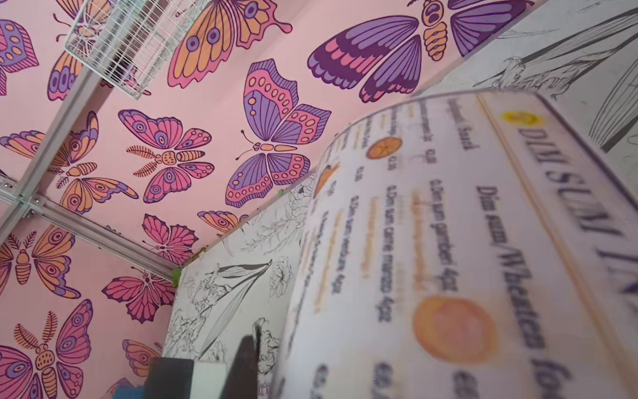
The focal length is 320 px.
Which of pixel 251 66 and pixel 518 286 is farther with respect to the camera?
pixel 251 66

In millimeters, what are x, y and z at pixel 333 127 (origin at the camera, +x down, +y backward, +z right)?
(-125, -597, 23)

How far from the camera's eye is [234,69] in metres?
0.502

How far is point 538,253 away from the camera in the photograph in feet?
0.264

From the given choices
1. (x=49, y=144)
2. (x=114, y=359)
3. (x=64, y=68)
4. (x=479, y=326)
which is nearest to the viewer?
(x=479, y=326)

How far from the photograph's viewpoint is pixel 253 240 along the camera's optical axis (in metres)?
0.646

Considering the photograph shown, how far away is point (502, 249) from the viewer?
0.082 meters

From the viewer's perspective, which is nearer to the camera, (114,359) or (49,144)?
(49,144)

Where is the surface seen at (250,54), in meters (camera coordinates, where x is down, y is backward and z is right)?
(-0.217, -0.489, -0.110)

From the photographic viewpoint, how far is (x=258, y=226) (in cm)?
65.6

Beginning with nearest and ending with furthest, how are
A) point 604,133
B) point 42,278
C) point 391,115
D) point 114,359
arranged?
point 391,115 < point 604,133 < point 42,278 < point 114,359

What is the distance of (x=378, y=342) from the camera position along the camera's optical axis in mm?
74

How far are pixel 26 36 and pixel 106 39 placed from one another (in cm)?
16.5

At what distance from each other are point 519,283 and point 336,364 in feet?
0.136

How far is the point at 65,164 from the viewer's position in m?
0.593

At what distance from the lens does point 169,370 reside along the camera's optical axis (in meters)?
0.187

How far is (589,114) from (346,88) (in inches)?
11.94

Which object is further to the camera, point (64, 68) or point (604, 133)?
point (64, 68)

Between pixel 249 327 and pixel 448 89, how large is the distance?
1.511 feet

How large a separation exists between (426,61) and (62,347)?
0.839 meters

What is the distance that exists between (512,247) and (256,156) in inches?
22.79

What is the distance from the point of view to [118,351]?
68.0cm

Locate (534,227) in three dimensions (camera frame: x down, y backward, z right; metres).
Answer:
(0.005, -0.085, 0.049)
